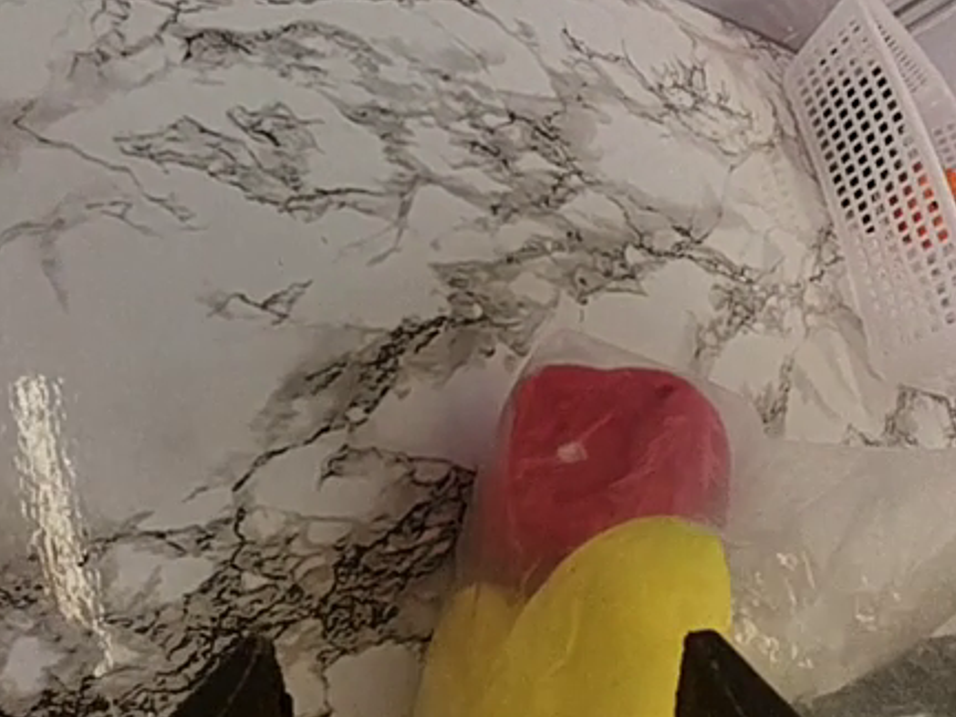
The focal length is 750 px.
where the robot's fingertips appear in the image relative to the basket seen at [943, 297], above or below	below
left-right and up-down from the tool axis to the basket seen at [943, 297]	right 30.0 centimetres; down 9.3 centimetres
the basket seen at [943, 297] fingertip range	44.3 centimetres
